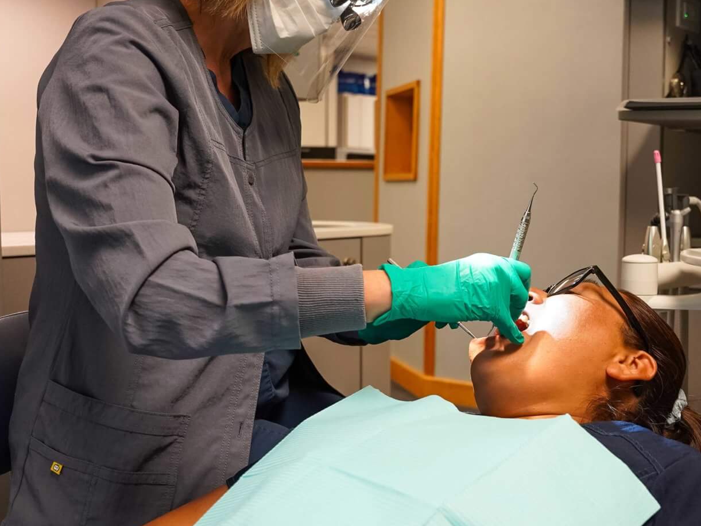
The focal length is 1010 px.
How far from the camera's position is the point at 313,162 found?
18.8 ft

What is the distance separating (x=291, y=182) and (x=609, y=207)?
2.69 metres

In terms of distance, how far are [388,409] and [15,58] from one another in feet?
5.95

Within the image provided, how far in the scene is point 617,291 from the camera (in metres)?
1.32

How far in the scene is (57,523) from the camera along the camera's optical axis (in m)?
1.31

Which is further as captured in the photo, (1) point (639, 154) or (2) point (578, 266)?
(2) point (578, 266)

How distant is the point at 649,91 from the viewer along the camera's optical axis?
221cm

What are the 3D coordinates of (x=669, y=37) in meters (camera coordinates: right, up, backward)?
(0.70, 0.50, -2.19)

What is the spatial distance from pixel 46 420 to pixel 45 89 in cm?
41

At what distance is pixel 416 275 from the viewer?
4.08 ft

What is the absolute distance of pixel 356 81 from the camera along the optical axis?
26.0 feet

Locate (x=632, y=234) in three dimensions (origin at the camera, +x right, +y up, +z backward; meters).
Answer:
(0.65, 0.07, -2.29)

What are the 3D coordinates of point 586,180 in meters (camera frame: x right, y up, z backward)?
(0.96, 0.34, -4.07)

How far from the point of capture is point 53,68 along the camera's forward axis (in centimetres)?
129

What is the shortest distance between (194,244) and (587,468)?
524 mm

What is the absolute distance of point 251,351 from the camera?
1.19m

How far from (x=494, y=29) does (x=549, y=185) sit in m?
0.72

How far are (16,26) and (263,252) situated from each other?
1.45m

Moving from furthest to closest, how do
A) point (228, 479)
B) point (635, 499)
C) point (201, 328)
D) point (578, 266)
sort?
point (578, 266)
point (228, 479)
point (201, 328)
point (635, 499)

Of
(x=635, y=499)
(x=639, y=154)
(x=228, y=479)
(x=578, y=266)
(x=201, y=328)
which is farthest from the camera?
(x=578, y=266)

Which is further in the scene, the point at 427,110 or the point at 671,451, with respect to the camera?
the point at 427,110

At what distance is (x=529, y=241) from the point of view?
169 inches

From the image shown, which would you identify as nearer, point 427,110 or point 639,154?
point 639,154
